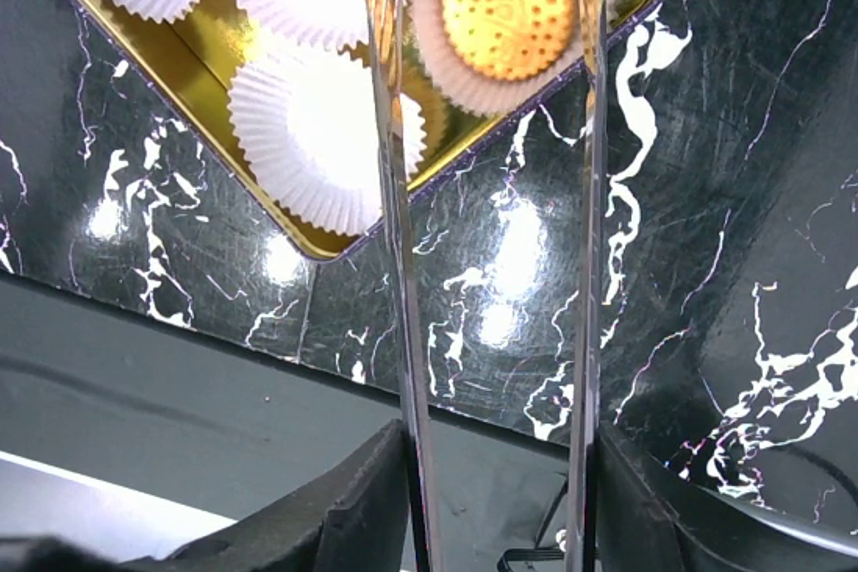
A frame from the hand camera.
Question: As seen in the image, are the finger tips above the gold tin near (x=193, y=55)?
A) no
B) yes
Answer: A)

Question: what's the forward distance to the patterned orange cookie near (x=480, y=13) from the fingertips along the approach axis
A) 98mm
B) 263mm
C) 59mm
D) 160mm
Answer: D)

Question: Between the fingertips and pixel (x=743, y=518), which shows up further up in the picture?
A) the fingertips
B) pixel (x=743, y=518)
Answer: A)

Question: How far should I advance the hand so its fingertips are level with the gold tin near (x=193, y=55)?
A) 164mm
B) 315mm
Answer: A)

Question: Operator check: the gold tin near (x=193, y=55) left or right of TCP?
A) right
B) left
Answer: B)

